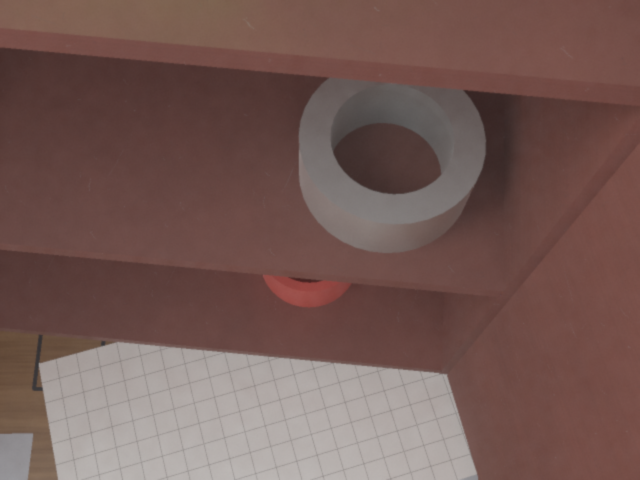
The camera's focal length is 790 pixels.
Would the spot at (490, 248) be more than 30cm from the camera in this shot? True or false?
True.

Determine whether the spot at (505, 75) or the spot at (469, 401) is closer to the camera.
The spot at (505, 75).

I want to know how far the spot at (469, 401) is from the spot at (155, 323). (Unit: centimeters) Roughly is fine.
29cm.

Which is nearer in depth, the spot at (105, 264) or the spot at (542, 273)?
The spot at (542, 273).

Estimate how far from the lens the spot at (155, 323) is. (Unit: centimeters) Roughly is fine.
73cm.

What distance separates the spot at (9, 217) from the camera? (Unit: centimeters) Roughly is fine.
51cm.

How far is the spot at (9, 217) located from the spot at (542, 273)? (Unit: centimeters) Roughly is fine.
33cm.

